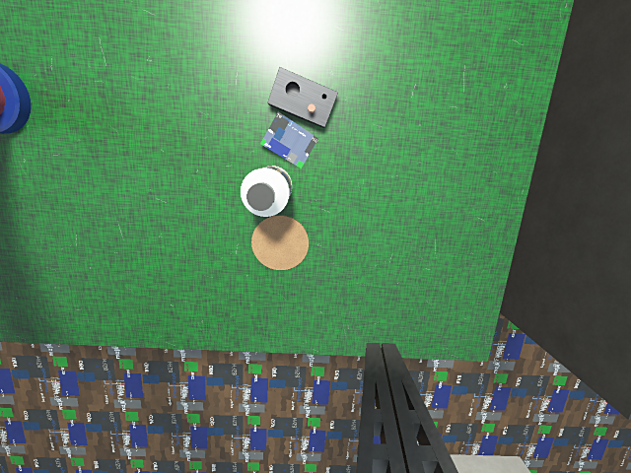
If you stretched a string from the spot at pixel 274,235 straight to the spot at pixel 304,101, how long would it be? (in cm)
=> 18.8
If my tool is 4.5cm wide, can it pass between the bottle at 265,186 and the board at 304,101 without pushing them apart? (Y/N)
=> Y
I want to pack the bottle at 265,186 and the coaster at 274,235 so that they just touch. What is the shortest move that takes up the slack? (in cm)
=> 1.4
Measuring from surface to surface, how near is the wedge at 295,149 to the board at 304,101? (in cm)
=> 0.4
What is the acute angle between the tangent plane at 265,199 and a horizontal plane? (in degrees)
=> 0
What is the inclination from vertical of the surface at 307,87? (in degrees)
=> 90
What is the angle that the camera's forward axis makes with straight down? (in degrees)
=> 15
